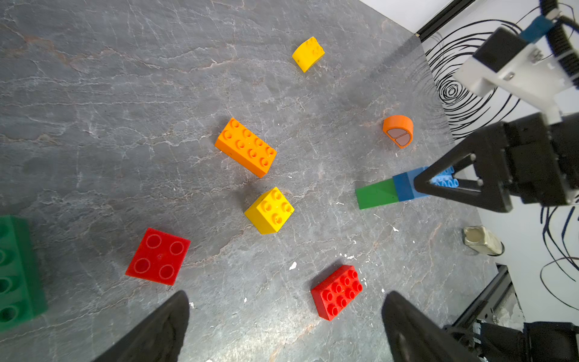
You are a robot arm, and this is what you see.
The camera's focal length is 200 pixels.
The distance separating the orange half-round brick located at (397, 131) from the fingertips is 409 millimeters.
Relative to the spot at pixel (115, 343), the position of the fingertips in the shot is higher.
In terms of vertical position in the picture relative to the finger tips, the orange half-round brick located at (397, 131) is further up.
